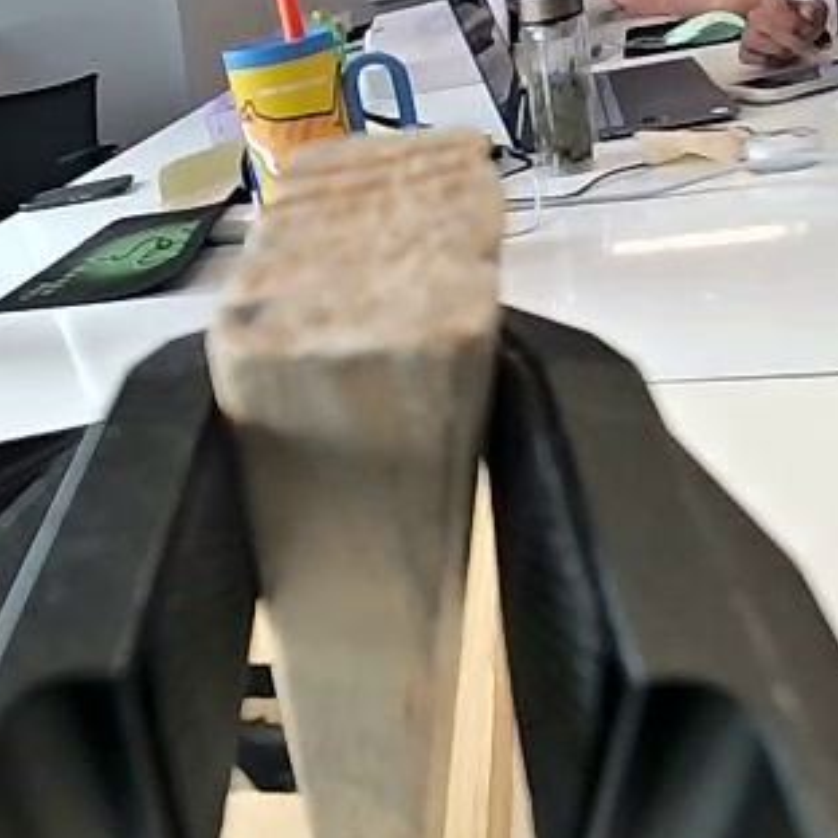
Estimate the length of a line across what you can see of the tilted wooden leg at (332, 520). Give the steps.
Physical span ≈ 7.7 cm
Endpoints: (303, 801), (372, 138)
Apparent span = √((372 - 303)² + (801 - 138)²) = 667 px
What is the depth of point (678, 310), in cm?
46.5
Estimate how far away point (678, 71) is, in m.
0.909
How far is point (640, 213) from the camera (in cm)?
59.8
